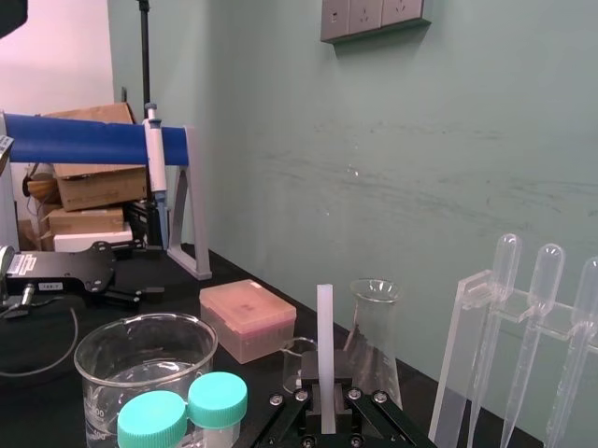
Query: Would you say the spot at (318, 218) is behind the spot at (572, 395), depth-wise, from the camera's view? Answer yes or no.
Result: Yes
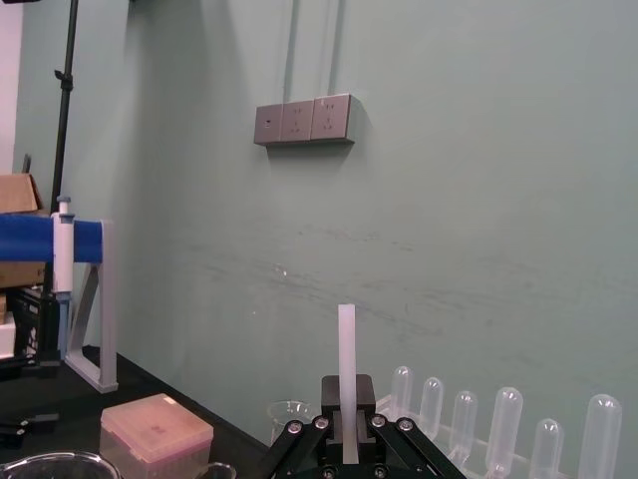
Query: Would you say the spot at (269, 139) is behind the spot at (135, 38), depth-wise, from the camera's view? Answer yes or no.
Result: No
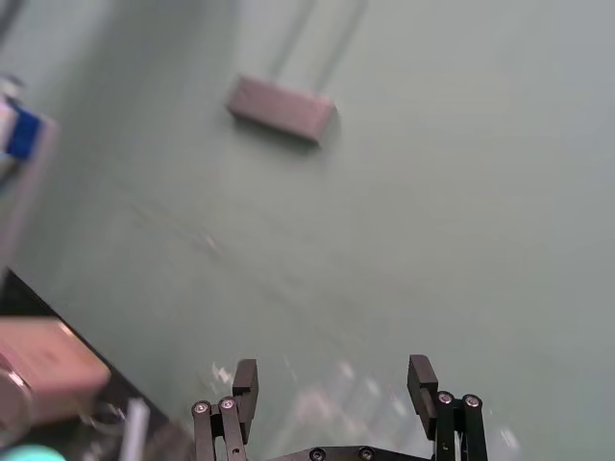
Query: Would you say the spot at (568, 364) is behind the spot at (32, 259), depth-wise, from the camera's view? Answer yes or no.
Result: No
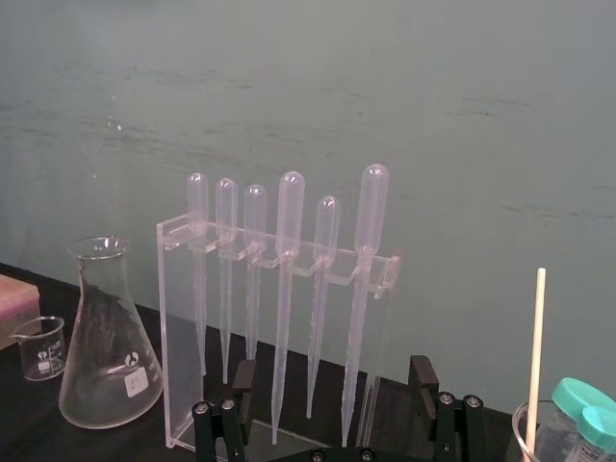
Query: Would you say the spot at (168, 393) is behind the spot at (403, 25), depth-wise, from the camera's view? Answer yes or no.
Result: No
